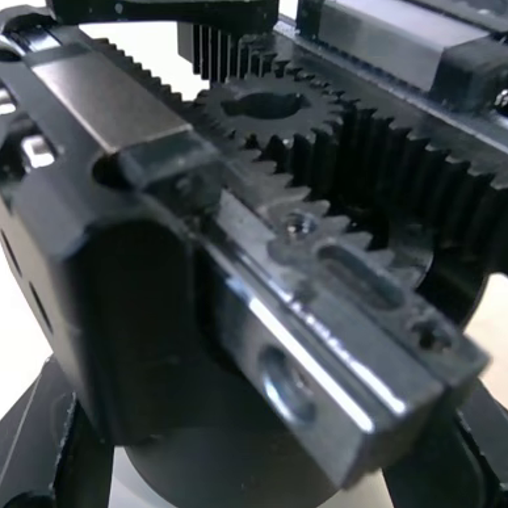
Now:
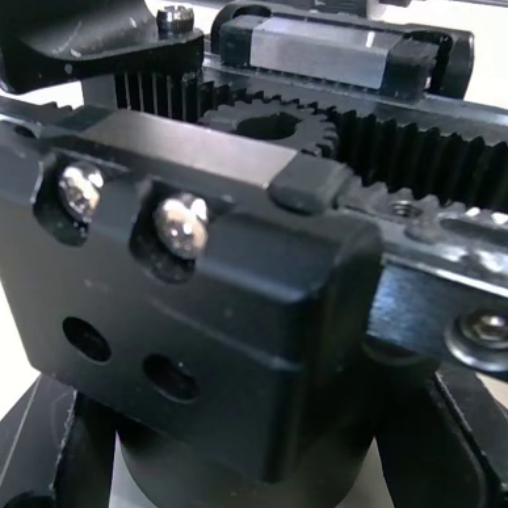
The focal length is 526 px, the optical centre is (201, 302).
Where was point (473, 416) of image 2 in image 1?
on the gripper
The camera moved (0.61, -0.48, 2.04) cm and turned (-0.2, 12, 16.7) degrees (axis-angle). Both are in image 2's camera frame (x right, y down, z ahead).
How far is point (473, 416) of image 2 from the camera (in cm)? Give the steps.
Same point in image 1: it moves with the camera, so can't triangulate
Depth by eye ≈ 6.5 cm
